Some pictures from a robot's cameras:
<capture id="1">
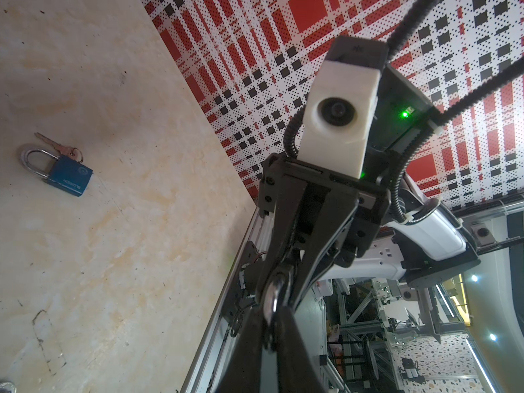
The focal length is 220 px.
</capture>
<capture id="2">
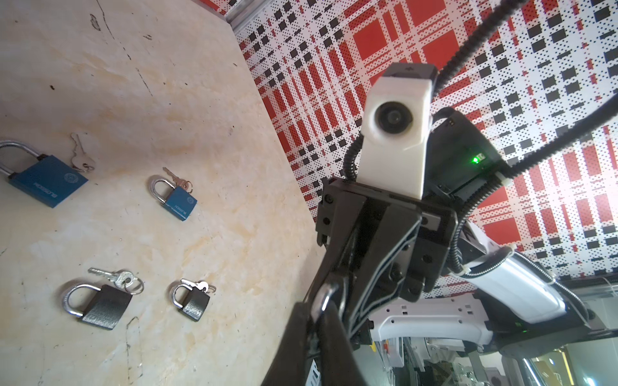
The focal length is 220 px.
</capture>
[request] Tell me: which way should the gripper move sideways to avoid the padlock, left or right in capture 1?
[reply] right
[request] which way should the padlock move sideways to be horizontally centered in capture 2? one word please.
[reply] right
